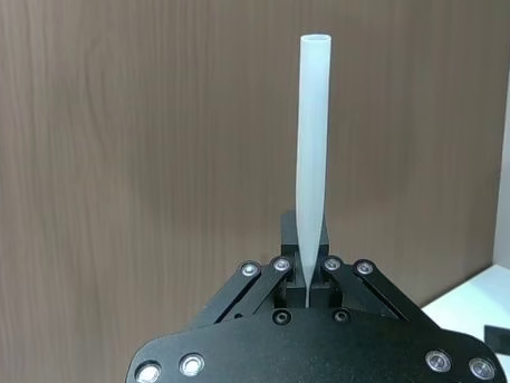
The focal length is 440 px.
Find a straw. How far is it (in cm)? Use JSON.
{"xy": [313, 147], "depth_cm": 15.9}
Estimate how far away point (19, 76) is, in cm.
29.4
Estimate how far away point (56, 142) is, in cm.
31.4
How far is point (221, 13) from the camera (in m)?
0.388
